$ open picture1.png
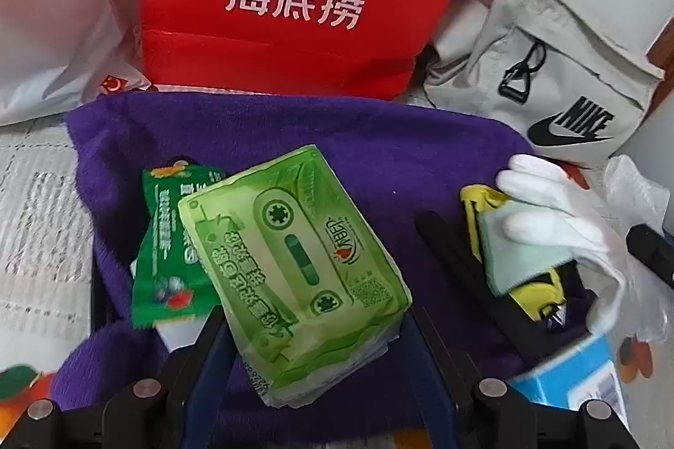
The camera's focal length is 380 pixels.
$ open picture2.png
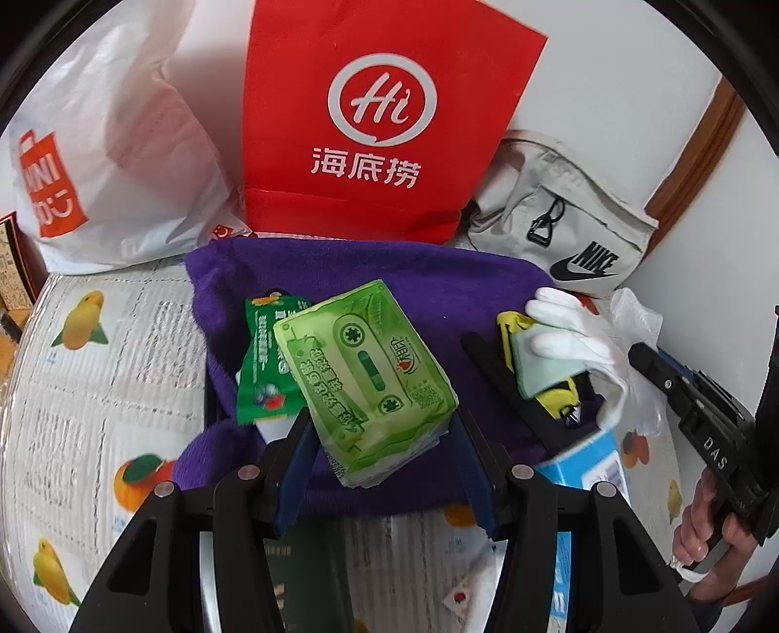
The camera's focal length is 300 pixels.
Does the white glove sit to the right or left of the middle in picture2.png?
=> right
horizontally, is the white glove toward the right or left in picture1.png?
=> right
